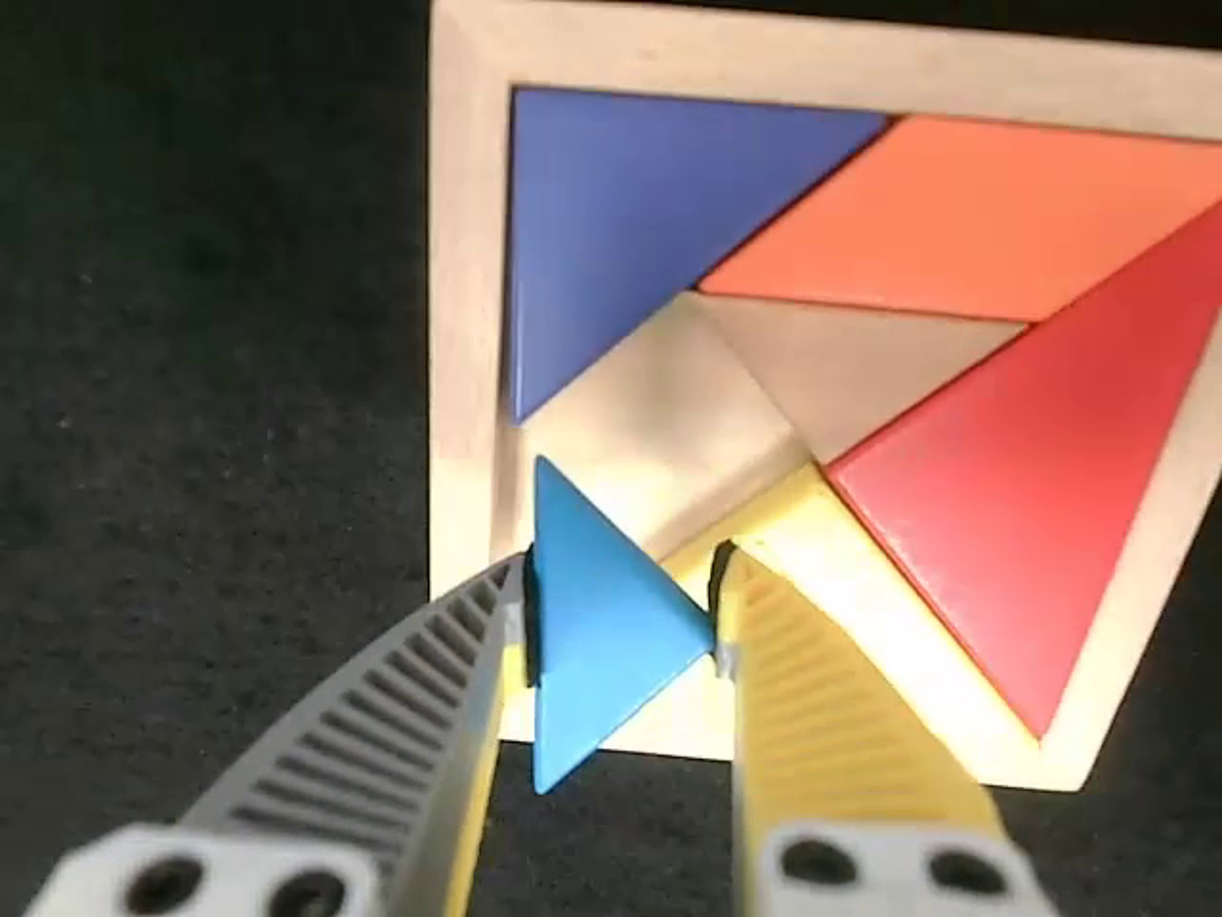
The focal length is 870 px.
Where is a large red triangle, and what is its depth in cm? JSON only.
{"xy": [1030, 514], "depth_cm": 13.8}
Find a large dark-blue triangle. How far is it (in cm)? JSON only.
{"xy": [631, 213], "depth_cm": 12.2}
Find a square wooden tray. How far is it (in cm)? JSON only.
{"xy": [470, 289], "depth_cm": 12.7}
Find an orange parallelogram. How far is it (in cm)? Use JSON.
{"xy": [993, 213], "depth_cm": 12.0}
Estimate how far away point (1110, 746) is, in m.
0.164
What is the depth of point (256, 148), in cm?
12.8
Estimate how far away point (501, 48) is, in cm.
11.3
